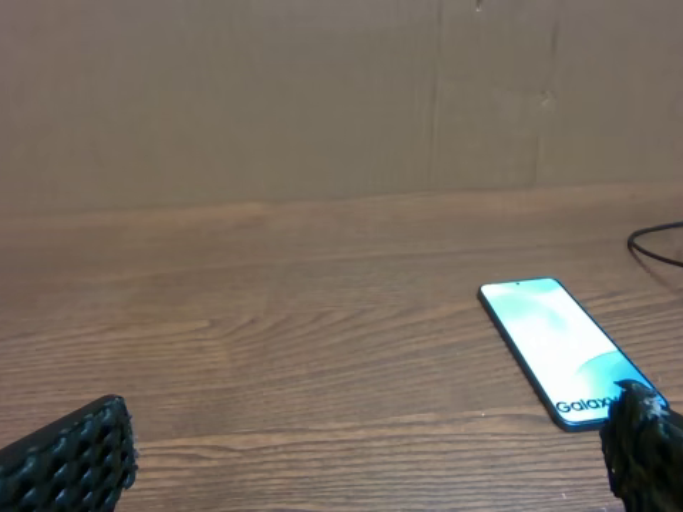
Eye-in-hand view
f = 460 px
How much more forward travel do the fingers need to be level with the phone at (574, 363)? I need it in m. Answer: 0.19 m.
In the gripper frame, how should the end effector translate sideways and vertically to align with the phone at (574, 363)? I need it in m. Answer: Right 0.16 m, down 0.14 m.
